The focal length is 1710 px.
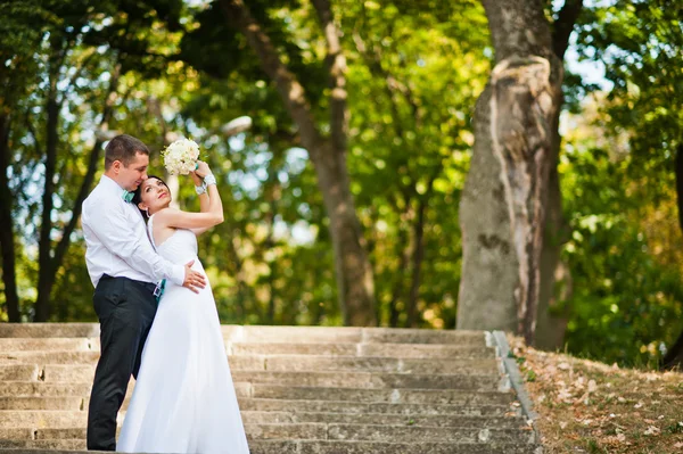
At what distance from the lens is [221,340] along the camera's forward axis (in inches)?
451

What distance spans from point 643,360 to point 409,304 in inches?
636

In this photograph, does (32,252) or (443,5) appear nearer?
(443,5)

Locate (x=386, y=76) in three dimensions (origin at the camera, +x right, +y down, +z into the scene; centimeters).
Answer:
(108, -359, 4098)

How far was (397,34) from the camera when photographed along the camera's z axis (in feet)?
125

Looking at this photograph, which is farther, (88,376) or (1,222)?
(1,222)

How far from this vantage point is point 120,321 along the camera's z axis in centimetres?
1086

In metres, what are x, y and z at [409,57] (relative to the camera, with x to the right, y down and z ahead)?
(1.62, -4.06, 40.98)

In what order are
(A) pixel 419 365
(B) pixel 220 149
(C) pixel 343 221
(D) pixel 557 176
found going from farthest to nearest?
(B) pixel 220 149 → (C) pixel 343 221 → (D) pixel 557 176 → (A) pixel 419 365

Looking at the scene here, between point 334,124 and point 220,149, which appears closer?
point 334,124

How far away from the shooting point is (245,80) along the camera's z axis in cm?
3195

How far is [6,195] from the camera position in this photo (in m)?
29.6

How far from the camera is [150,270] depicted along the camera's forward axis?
36.3ft

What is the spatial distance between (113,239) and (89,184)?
2217 cm

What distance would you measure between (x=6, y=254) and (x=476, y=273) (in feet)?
38.6

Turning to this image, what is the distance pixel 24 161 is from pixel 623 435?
21425mm

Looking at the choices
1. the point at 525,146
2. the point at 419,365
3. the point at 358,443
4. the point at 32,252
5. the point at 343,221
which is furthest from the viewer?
the point at 32,252

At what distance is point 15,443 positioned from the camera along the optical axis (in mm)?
12820

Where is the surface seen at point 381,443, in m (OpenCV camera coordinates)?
(0.31, 1.65, 13.10)

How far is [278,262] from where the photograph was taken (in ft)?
158

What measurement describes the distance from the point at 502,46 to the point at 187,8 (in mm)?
9952

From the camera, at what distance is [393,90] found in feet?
137

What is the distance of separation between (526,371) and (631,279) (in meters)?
13.8
